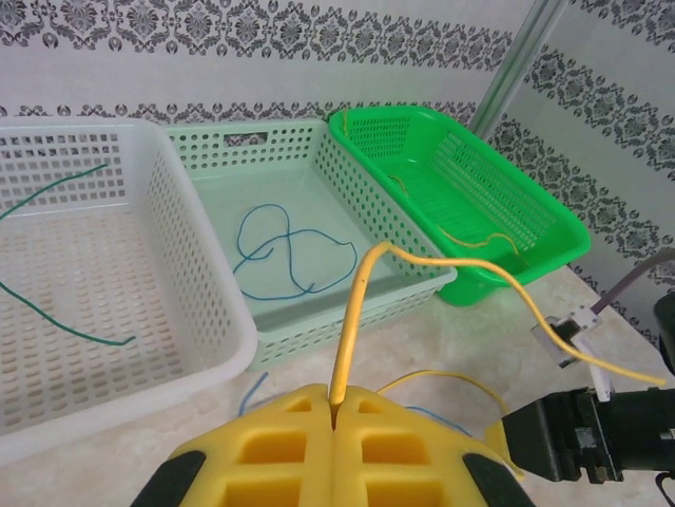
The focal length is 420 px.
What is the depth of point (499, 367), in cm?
50.0
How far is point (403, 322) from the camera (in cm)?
50.9
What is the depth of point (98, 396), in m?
0.35
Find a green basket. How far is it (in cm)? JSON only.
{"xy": [446, 176], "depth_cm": 74.7}
